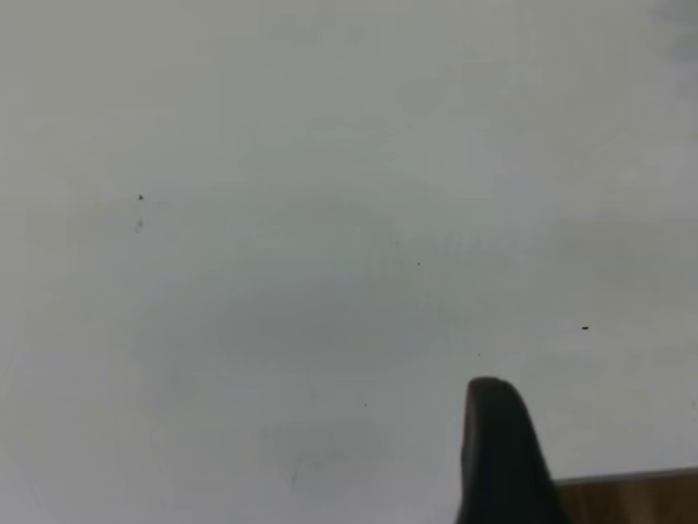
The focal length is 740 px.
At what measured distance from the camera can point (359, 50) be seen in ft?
1.538

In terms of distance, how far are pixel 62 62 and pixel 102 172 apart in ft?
0.271

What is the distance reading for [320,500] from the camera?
35.7 cm

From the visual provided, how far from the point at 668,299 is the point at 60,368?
325 mm

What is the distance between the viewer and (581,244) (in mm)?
419

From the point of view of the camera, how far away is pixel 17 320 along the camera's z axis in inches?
15.32

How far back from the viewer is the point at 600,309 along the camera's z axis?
40.7 centimetres

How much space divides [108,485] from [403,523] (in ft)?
0.461

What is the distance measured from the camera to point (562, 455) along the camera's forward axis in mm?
377

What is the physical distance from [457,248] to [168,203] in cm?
16.5

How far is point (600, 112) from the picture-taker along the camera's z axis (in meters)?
0.444

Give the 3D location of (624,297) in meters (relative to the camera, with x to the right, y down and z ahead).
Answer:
(0.150, 0.019, 0.411)

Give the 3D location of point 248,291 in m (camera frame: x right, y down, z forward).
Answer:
(-0.054, 0.016, 0.399)

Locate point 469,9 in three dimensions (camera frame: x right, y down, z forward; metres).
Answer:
(0.077, -0.163, 0.481)

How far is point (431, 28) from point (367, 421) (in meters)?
0.254

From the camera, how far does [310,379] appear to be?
1.248ft

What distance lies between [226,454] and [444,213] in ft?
0.576

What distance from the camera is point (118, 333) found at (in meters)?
0.389
